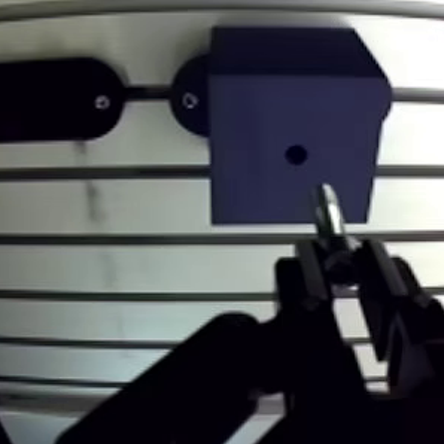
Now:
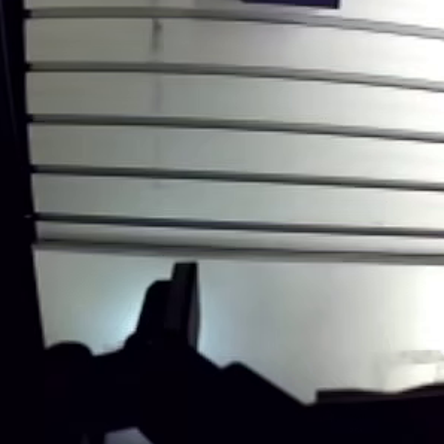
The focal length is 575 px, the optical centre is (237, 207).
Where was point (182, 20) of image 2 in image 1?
[127, 180]
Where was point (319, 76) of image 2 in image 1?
hidden
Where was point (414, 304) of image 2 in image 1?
hidden
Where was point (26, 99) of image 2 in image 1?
out of view
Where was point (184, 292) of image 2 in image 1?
on the gripper
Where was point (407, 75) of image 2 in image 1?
out of view
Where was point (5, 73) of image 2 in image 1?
out of view
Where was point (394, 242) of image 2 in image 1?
hidden
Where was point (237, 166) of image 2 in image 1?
hidden
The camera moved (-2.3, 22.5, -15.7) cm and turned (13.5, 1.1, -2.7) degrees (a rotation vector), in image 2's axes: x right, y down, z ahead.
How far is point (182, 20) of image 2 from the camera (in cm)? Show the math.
Match in image 1: (127, 180)
Lens distortion: too large to triangulate
Estimated depth ≈ 48.6 cm
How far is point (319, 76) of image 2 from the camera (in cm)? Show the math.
Match in image 1: hidden, so can't triangulate
Estimated depth ≈ 51.1 cm
